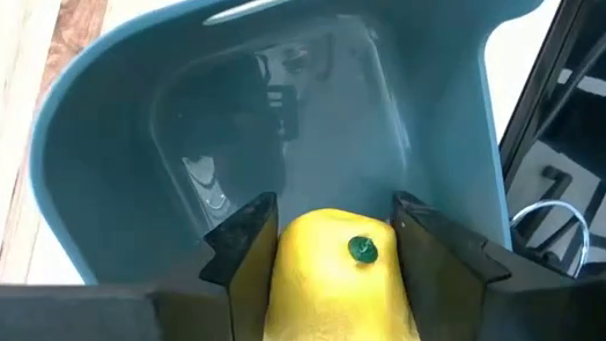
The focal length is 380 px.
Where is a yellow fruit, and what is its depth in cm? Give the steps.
Pixel: (338, 310)
Edge pixels: (272, 280), (401, 280)
Apparent size = 401 - 272 = 129 px
Physical size: about 3.0 cm
Distance from the camera = focal length * physical size / apparent size = 380 * 3.0 / 129 = 8.8 cm
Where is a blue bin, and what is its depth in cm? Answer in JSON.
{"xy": [294, 86], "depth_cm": 17.0}
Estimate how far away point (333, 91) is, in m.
0.177
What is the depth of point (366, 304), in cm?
8.2
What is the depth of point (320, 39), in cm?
16.8
